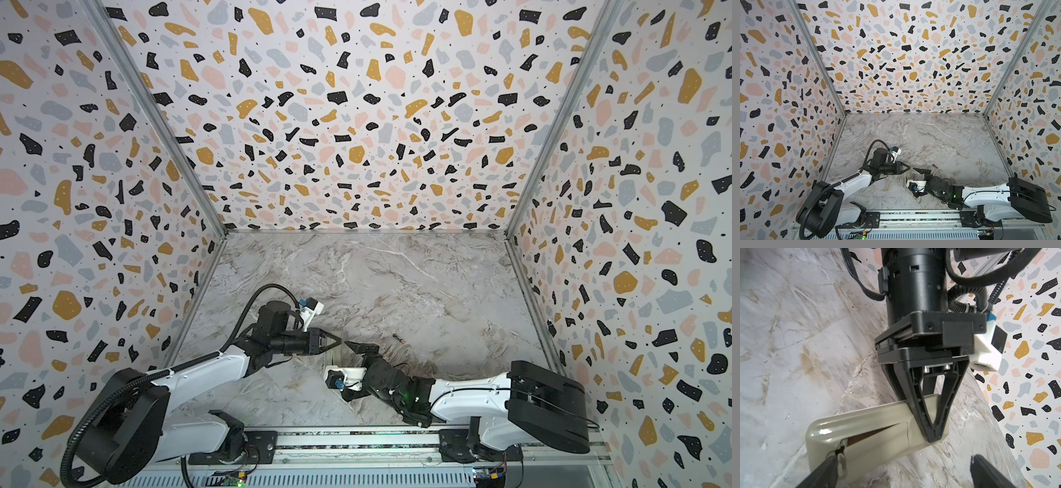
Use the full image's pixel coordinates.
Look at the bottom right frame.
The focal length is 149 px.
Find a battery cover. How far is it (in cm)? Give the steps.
Position in the image: (878, 444)
Edges: (808, 457), (921, 430)
Size in the image = √((921 - 808)² + (457 - 430)²) = 116 px
Actual size ≈ 9.1 cm
Distance = focal length × actual size / size in the image = 149 × 9.1 / 116 = 11.7 cm
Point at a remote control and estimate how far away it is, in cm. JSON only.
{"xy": [866, 425], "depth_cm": 11.7}
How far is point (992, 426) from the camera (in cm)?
51.5
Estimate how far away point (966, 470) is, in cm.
31.7
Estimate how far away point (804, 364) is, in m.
0.204
